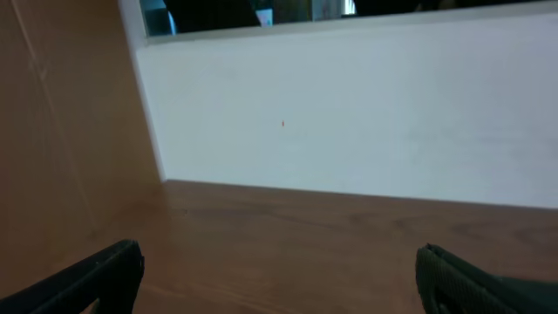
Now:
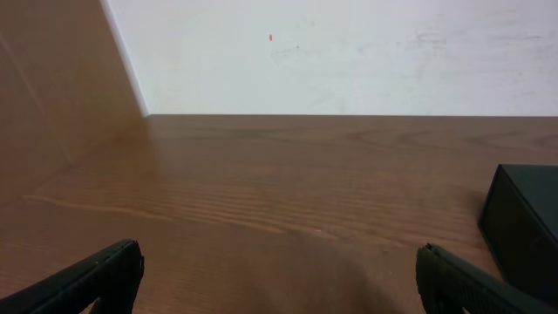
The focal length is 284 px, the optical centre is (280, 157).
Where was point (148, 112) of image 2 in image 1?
[166, 176]
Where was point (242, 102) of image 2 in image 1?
[253, 175]
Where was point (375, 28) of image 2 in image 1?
[373, 124]
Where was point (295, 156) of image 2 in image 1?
[300, 236]
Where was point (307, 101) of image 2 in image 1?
[312, 179]
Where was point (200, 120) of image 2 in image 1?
[214, 190]
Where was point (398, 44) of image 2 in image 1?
[393, 138]
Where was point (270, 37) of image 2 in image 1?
[283, 123]
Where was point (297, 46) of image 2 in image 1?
[305, 133]
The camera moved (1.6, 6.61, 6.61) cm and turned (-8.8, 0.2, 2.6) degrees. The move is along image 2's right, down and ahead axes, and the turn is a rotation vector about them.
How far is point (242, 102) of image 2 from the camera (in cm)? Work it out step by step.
Same point in image 1: (253, 175)
Lens distortion: small
Corrected for the turn = (253, 175) rotated by (8.8, -0.2, -2.6) degrees = (252, 133)
Parallax in y = 133 - 102 = 31 px
Pixels from centre = 133 - 157 = -24 px
Depth = (focal length * move down - pixels from centre * move ahead) / parallax = (284 * 6.61 - (-24) * 6.61) / 31 = (1877.24 - (-158.64)) / 31 = 2035.88 / 31 = 65.7 cm
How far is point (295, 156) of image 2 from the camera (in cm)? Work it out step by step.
Same point in image 1: (300, 236)
Lens distortion: small
Corrected for the turn = (300, 236) rotated by (8.8, -0.2, -2.6) degrees = (301, 190)
Parallax in y = 190 - 156 = 34 px
Pixels from centre = 190 - 157 = 33 px
Depth = (focal length * move down - pixels from centre * move ahead) / parallax = (284 * 6.61 - 33 * 6.61) / 34 = (1877.24 - 218.13) / 34 = 1659.11 / 34 = 48.8 cm
